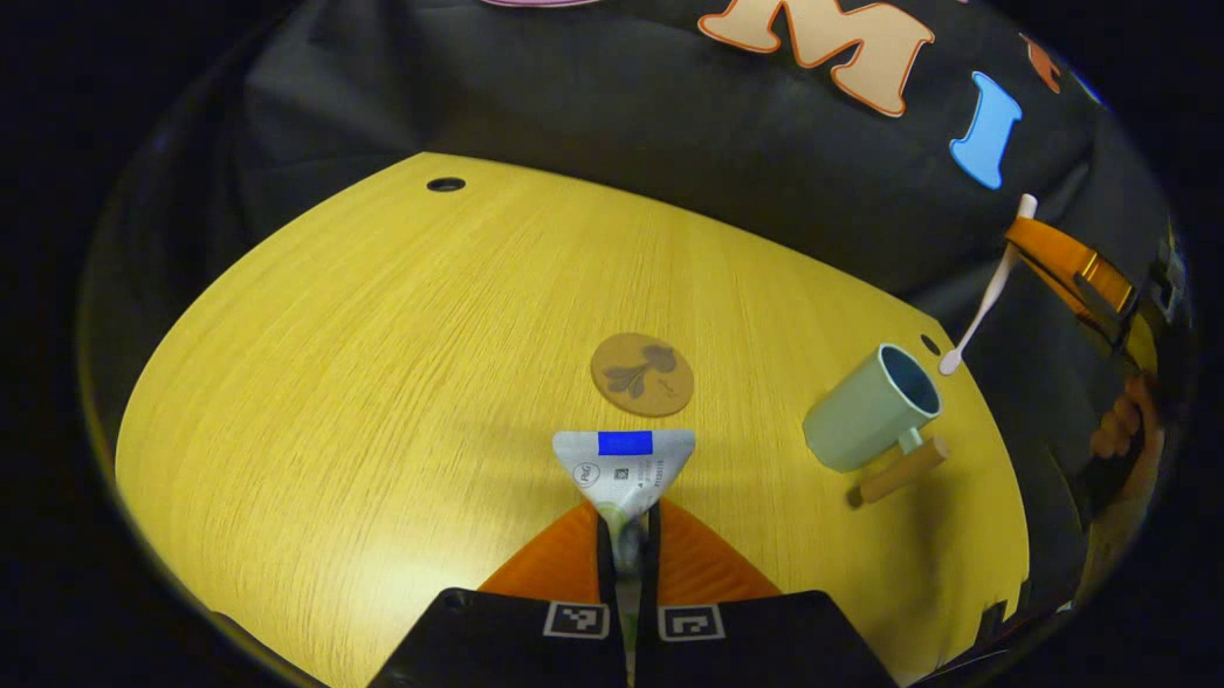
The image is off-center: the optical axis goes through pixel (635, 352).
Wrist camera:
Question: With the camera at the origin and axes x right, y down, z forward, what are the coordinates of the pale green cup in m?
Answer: (0.160, 0.039, 0.211)

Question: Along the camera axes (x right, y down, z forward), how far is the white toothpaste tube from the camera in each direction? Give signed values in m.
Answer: (-0.005, 0.043, 0.124)

